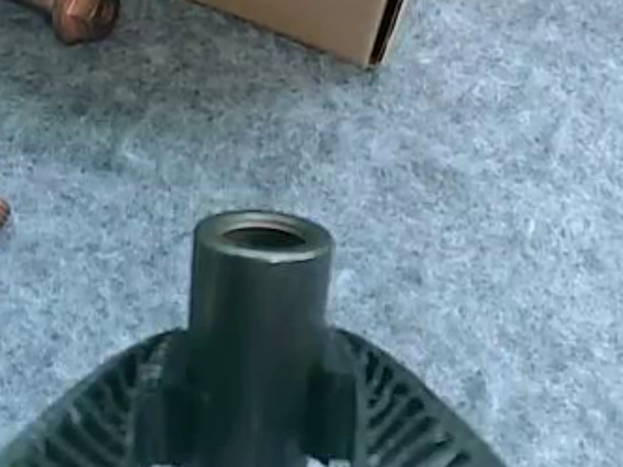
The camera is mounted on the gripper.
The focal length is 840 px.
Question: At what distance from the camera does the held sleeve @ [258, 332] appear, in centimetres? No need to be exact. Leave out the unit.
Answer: 11

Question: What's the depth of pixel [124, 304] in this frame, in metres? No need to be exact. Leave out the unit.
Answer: 0.20

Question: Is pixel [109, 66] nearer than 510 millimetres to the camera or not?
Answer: yes

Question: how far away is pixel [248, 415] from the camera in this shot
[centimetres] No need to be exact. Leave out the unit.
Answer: 11

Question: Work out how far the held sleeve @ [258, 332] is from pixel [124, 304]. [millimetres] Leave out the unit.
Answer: 99

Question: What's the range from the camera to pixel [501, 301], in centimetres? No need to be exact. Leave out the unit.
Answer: 21

